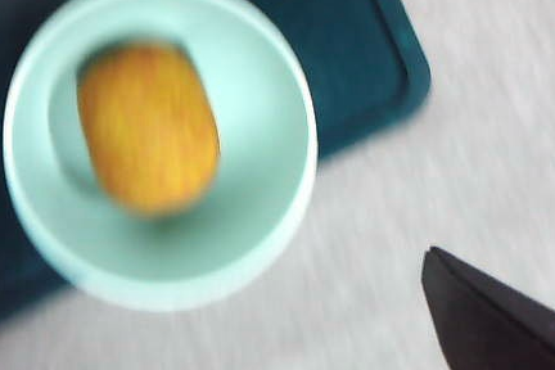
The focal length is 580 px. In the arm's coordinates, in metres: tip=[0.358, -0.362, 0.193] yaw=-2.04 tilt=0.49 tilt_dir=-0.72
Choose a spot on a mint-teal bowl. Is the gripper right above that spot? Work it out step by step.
Mint-teal bowl: pixel (176, 273)
Going straight down, the gripper lands at: (170, 226)
Offset right in the picture ≈ 0.001 m
Offset up in the picture ≈ -0.017 m
Picture right, in the arm's axes = (cos(yaw), sin(yaw)) = (cos(-2.04), sin(-2.04)) = (-0.452, -0.892)
Picture up, in the arm's axes = (-sin(yaw), cos(yaw)) = (0.892, -0.452)
Move = offset right × picture right + offset up × picture up = 0.001 × (-0.452, -0.892) + (-0.017) × (0.892, -0.452) = (-0.016, 0.007) m
Goal = tip + move = (0.358, -0.362) + (-0.016, 0.007) = (0.342, -0.355) m
Length of the move = √((-0.016)² + 0.007²) = 0.017 m
Lined up (within 0.02 m)? 0.017 < 0.02, so yes
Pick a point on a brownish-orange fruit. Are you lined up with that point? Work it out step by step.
Brownish-orange fruit: pixel (147, 126)
Going straight down, the gripper lands at: (170, 226)
Offset right in the picture ≈ -0.011 m
Offset up in the picture ≈ 0.042 m
Picture right, in the arm's axes = (cos(yaw), sin(yaw)) = (cos(-2.04), sin(-2.04)) = (-0.452, -0.892)
Picture up, in the arm's axes = (-sin(yaw), cos(yaw)) = (0.892, -0.452)
Move = offset right × picture right + offset up × picture up = -0.011 × (-0.452, -0.892) + 0.042 × (0.892, -0.452) = (0.042, -0.009) m
Goal = tip + move = (0.358, -0.362) + (0.042, -0.009) = (0.400, -0.371) m
Length of the move = √(0.042² + (-0.009)²) = 0.043 m
Lined up (within 0.02 m)? 0.043 ≥ 0.02, so no
